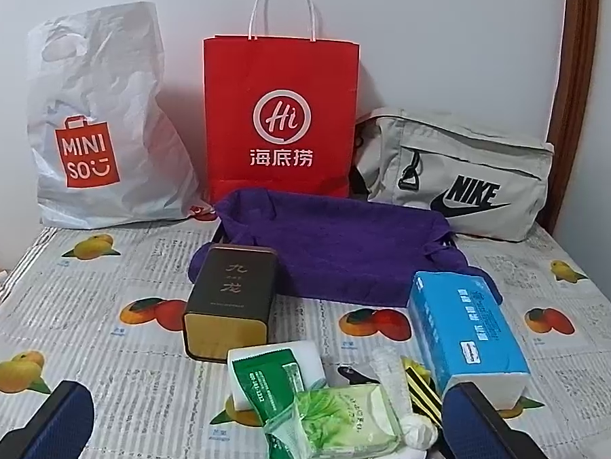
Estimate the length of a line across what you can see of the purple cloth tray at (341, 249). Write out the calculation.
Physical span ≈ 34.3 cm
Edge pixels: (216, 235), (468, 265)
Span in the image = √((468 − 216)² + (265 − 235)²) = 254 px
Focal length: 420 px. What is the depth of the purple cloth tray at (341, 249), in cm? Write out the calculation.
Distance = focal length × physical span ÷ span in the image = 420 × 34.3 ÷ 254 = 56.7 cm
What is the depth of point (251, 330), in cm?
37.6
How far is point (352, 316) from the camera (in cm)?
47.1
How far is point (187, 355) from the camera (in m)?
0.409
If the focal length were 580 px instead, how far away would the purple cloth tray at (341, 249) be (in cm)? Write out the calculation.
Distance = focal length × physical span ÷ span in the image = 580 × 34.3 ÷ 254 = 78.3 cm
